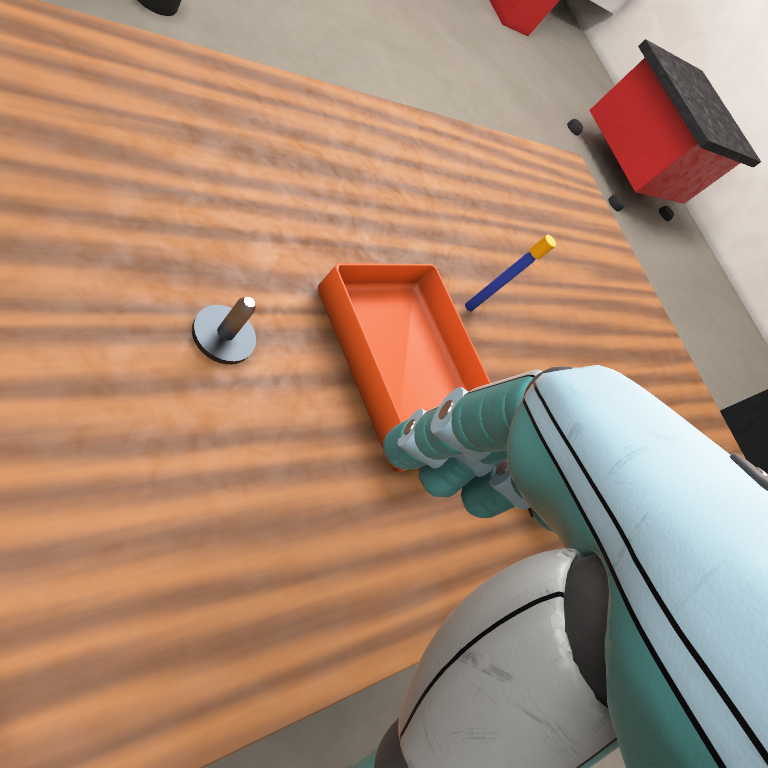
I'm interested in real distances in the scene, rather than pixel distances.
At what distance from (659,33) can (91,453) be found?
512.4cm

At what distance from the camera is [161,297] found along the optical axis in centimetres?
67.7

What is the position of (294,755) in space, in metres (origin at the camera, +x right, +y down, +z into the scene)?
(-0.188, 0.782, 1.352)

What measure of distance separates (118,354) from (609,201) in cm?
356.3

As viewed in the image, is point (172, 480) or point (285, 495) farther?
point (285, 495)

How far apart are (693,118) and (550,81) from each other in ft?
3.457

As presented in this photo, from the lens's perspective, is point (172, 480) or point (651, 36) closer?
point (172, 480)

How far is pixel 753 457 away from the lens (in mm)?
2346

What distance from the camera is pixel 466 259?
1039 mm

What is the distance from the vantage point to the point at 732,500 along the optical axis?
3.46 inches

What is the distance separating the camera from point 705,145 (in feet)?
10.722

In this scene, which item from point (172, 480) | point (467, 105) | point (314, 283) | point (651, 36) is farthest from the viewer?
point (651, 36)

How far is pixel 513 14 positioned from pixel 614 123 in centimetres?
97.6

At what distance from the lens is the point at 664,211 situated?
403.6 cm

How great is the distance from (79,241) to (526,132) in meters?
3.241

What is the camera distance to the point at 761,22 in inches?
157.15

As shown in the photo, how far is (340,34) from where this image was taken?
9.213 feet

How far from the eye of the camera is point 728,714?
0.067 meters

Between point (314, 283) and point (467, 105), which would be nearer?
point (314, 283)

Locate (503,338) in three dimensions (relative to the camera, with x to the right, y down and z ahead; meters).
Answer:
(0.186, -0.071, 0.998)

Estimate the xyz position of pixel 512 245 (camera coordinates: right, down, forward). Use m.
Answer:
(0.229, -0.246, 1.143)

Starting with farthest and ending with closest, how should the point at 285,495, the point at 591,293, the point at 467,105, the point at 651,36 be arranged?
the point at 651,36
the point at 467,105
the point at 591,293
the point at 285,495

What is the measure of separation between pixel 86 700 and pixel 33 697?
0.036 meters
